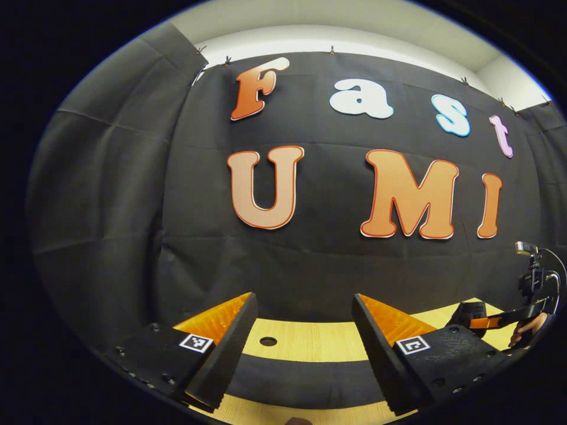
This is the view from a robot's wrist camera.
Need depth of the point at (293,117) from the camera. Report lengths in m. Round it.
0.64 m

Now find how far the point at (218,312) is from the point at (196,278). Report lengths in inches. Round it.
29 in

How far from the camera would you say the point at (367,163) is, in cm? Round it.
58 cm

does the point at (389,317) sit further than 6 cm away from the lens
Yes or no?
yes

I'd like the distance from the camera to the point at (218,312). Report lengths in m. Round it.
0.11 m

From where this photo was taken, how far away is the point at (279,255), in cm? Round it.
66 cm

